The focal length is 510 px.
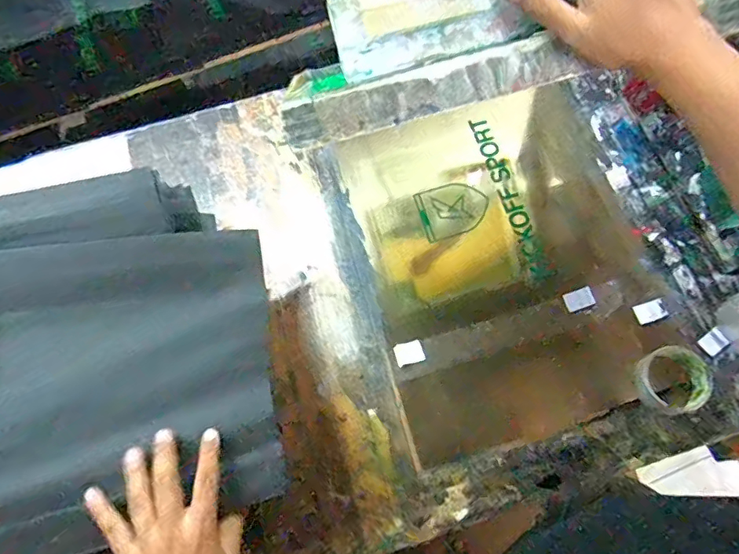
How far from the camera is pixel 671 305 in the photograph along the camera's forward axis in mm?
685

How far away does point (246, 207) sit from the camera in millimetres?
832

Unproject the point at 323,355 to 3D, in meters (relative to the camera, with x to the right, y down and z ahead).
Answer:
(-0.062, 0.111, 0.722)

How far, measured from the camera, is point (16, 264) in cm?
63.8

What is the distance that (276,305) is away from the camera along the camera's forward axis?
2.477 ft

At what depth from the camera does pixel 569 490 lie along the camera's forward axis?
604mm

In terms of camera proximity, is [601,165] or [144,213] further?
[601,165]

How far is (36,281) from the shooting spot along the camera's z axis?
0.643 metres

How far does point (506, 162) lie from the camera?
0.810 meters

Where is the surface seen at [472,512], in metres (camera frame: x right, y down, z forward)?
(0.131, 0.298, 0.628)

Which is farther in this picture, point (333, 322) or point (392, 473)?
point (333, 322)

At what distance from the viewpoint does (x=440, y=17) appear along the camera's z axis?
384 millimetres

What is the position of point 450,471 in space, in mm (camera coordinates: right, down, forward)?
(107, 254, 652)

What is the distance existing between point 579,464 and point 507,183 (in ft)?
1.388

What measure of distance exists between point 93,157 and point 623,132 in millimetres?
861

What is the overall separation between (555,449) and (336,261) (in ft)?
1.338

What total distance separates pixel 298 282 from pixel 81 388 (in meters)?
0.299

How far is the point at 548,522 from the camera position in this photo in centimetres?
59.6

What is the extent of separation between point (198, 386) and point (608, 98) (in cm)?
75.0

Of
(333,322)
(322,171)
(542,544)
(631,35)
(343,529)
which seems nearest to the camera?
(631,35)

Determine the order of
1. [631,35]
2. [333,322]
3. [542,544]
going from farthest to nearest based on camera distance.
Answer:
[333,322] → [542,544] → [631,35]

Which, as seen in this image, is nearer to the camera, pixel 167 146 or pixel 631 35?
pixel 631 35

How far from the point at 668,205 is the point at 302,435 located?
0.629 metres
